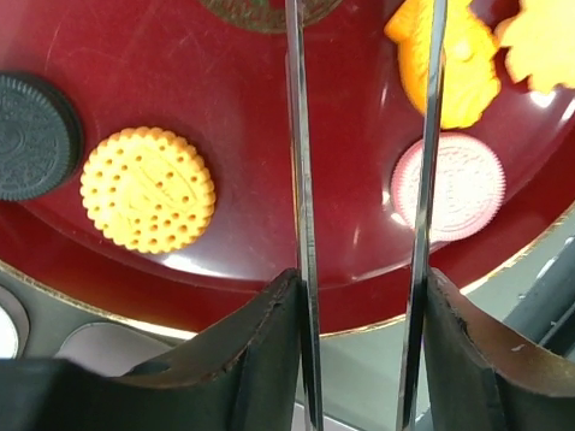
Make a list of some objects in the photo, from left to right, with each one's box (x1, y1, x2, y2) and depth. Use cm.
1. yellow round cookie: [81, 128, 215, 254], 17.2 cm
2. pink round cookie: [391, 132, 505, 241], 19.0 cm

